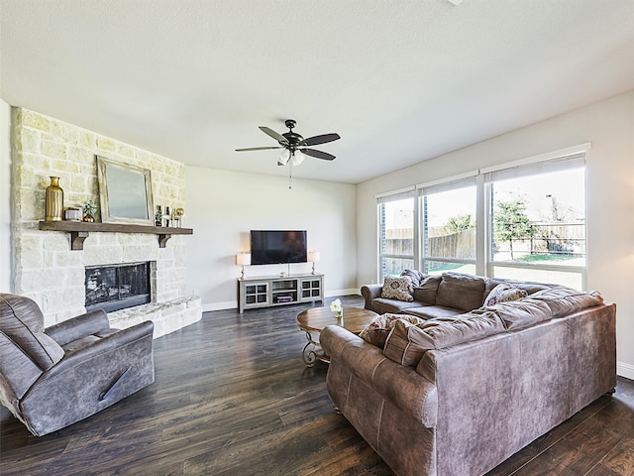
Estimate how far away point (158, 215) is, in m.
4.309
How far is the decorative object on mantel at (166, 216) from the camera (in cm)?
443.0
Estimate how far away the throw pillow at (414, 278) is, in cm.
436.7
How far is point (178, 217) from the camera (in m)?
4.621
